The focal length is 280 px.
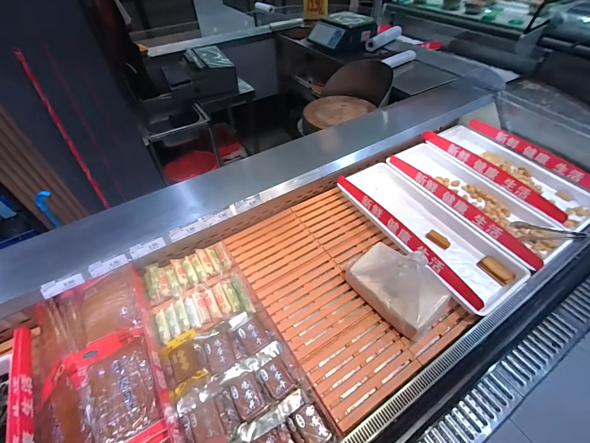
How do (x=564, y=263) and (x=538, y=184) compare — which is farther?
(x=538, y=184)

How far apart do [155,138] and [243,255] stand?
1.028 m

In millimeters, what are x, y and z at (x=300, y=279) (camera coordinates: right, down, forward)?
(22, 226, 1114)

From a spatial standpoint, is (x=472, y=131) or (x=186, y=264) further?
(x=472, y=131)

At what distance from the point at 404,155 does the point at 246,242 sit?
3.279 ft

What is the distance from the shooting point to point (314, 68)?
253.2cm

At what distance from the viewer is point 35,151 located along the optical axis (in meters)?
1.387

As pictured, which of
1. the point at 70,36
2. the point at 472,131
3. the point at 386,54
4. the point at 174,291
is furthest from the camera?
the point at 386,54

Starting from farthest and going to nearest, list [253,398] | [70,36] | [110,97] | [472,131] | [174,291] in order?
[472,131], [110,97], [70,36], [174,291], [253,398]

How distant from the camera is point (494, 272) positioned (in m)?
1.107

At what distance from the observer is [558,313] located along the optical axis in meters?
1.674

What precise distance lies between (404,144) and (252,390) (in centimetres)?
140.7

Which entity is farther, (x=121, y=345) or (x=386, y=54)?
(x=386, y=54)

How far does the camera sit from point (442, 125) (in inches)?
64.18

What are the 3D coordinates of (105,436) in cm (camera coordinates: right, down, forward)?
(-46.4, 52.8, 69.4)

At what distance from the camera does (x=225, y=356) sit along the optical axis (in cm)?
86.7

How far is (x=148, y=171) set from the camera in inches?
65.45

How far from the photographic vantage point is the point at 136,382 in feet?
2.563

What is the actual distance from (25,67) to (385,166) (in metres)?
1.610

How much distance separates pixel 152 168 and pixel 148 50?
3.568 ft

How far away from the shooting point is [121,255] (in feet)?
2.832

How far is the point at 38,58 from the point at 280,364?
1526mm

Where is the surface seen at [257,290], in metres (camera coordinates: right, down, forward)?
(-0.144, 0.263, 1.085)
